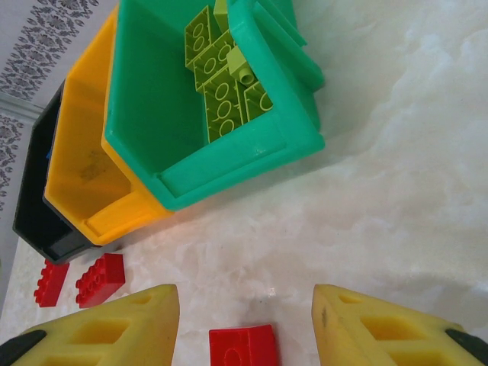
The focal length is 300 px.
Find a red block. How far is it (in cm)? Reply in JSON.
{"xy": [104, 277], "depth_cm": 28.7}
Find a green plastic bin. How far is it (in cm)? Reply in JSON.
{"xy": [156, 123], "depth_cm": 21.6}
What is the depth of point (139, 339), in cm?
6.1
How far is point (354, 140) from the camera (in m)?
0.16
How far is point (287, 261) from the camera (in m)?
0.17
